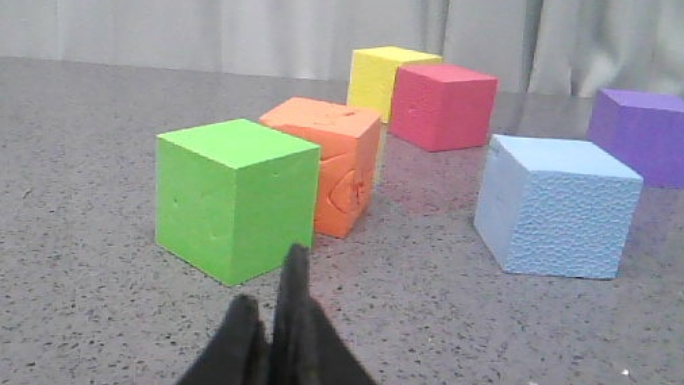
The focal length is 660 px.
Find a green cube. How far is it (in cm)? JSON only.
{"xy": [234, 180], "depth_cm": 30.0}
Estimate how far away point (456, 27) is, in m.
0.76
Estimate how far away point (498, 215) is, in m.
0.37
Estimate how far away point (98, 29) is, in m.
0.76
